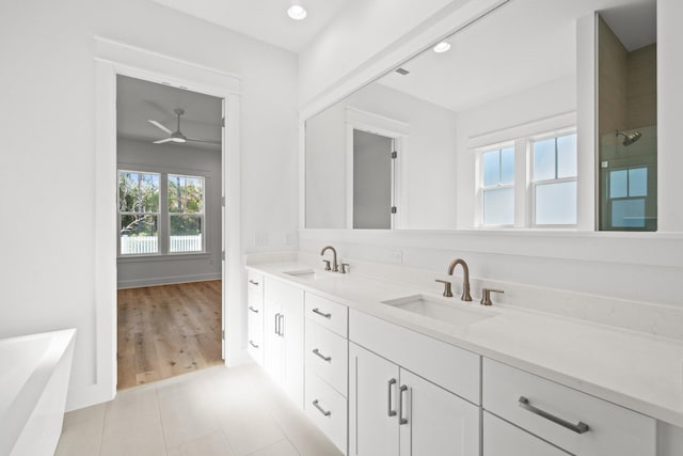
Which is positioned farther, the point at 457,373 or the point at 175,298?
the point at 175,298

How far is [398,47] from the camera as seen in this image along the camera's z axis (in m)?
1.90

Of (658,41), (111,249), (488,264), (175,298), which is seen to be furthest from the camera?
(175,298)

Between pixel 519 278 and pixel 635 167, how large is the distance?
1.94 feet

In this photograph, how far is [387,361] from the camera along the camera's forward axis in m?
1.27

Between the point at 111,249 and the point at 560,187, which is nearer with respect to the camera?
the point at 560,187

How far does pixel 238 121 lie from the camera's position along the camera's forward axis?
2.69 meters

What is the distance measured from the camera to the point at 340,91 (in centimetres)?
246

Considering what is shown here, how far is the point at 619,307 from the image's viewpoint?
1103 millimetres

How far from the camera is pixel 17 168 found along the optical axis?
6.23 ft

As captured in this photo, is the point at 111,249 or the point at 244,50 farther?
the point at 244,50

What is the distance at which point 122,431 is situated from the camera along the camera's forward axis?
1838 millimetres

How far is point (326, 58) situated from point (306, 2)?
40 cm

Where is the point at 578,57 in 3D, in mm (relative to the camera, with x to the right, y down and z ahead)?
(892, -642, 1163)

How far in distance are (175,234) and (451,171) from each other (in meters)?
6.30

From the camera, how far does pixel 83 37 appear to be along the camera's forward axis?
209cm

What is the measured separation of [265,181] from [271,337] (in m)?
1.39

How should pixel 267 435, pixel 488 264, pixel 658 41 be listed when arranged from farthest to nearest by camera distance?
pixel 267 435, pixel 488 264, pixel 658 41

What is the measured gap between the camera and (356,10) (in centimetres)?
223

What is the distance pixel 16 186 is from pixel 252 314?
173cm

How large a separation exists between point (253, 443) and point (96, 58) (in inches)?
105

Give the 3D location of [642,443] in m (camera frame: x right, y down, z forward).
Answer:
(0.64, 0.46, 0.66)

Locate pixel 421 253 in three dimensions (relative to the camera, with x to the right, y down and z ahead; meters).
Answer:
(0.48, 0.15, 1.86)
